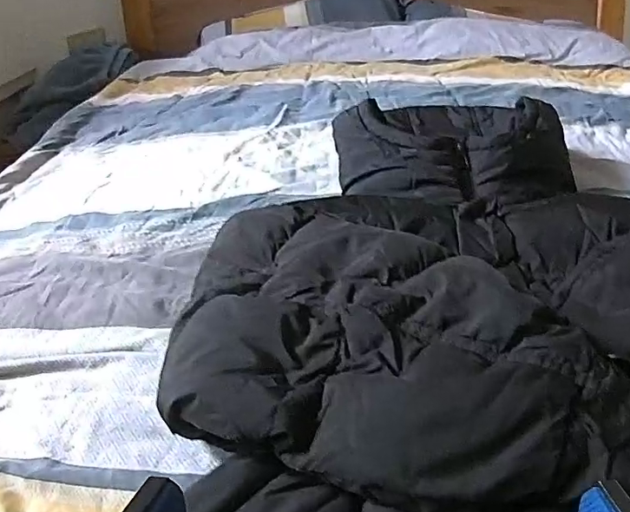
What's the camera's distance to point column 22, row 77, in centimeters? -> ~179 cm
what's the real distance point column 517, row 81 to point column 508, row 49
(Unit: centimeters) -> ~27 cm
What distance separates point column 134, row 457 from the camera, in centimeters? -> ~35 cm
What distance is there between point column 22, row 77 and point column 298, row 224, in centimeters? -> ~190 cm
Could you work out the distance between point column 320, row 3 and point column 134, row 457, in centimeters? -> ~168 cm
